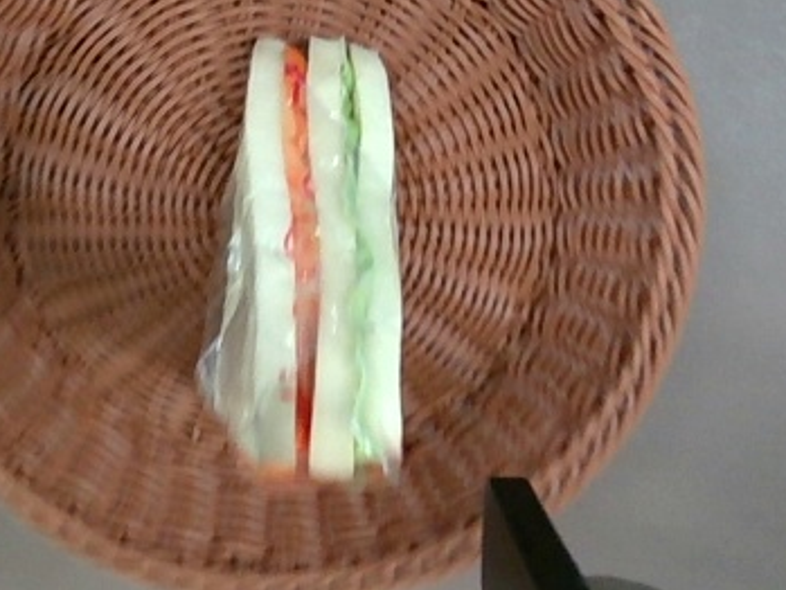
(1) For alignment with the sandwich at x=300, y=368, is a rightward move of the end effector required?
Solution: yes
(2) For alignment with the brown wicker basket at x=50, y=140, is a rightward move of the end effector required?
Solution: no
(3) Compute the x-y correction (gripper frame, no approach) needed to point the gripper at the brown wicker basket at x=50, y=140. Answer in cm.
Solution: left: 8.3 centimeters, up: 4.9 centimeters
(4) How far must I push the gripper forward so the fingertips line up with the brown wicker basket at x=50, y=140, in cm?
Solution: 18.7 centimeters
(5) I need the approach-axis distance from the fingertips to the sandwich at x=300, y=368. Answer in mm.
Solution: 92 millimeters
